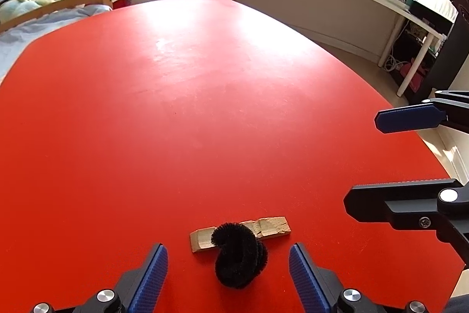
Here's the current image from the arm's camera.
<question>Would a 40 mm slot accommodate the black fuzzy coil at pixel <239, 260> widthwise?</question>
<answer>Yes.</answer>
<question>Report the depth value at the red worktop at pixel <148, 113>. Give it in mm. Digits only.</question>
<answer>191</answer>
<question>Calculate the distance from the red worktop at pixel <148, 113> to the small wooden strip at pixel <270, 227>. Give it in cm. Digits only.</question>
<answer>13.9</answer>
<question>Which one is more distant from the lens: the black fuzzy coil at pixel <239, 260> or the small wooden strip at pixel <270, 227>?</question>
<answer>small wooden strip</answer>
